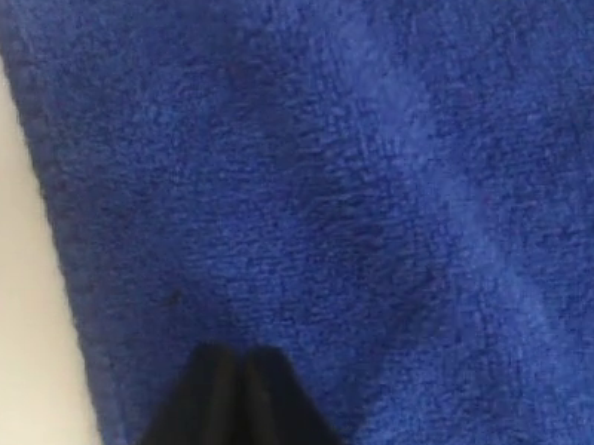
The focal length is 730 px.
### The surface at x=284, y=364: more than 0.08m from the lens or not? Return a boolean.
True

### The surface at x=539, y=422: more than 0.06m from the lens or not? Return a boolean.
True

### The surface at x=159, y=378: more than 0.24m from the lens or not? Return a boolean.
False

### The towel at pixel x=431, y=153: more than 0.09m from the lens or not? Return a boolean.
True

### The surface at x=132, y=85: more than 0.09m from the lens or not? Return a boolean.
True

